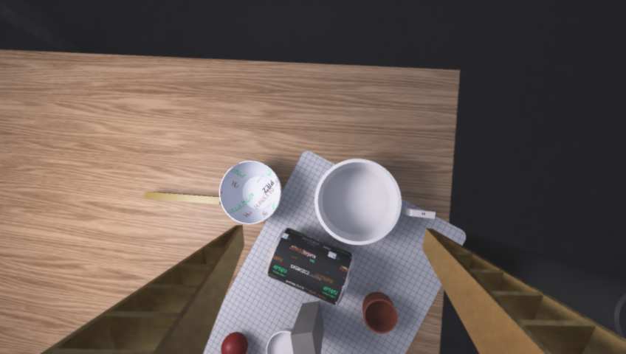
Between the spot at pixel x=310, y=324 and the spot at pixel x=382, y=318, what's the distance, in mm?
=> Approximately 124 millimetres.
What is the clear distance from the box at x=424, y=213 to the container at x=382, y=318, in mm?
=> Approximately 125 millimetres.
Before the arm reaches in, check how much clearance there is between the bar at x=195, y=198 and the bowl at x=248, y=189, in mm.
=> Approximately 13 millimetres.
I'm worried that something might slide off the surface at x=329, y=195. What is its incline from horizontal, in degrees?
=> Approximately 0°.
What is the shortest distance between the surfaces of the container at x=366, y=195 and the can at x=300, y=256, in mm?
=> Approximately 14 millimetres.
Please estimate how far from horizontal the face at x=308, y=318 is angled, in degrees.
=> Approximately 90°.
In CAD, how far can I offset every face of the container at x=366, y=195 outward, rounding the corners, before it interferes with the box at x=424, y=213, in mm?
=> Approximately 12 millimetres.
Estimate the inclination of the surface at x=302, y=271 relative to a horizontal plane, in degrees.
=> Approximately 2°.
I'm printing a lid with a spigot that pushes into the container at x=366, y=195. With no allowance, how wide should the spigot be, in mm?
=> Approximately 110 millimetres.
